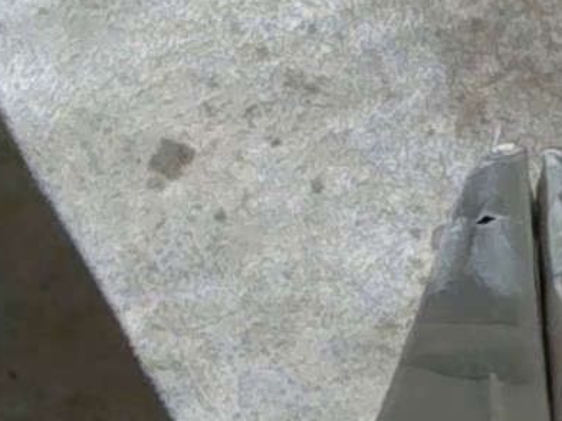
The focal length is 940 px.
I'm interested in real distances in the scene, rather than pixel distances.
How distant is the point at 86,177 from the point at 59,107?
0.123 ft

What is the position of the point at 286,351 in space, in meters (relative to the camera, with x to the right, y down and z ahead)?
(0.005, 0.076, 0.505)

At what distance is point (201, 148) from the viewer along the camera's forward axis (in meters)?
0.478

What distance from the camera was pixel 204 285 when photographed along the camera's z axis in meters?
0.502

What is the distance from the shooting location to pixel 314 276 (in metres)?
0.487

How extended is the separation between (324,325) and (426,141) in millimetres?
115

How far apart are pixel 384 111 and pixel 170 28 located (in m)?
0.110

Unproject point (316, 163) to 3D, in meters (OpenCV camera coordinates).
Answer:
(0.019, -0.023, 0.467)

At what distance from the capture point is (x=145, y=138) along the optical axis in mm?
483

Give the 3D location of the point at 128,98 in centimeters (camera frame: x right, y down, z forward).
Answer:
(-7.2, -5.5, 47.8)

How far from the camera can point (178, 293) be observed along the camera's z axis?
508mm

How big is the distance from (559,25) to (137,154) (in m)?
0.219

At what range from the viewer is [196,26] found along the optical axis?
1.503 feet

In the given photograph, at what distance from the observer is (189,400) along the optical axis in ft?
1.733

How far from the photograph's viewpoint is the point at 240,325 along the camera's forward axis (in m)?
0.506

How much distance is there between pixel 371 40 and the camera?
0.441 metres

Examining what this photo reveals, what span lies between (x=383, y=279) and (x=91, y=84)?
17.4 cm
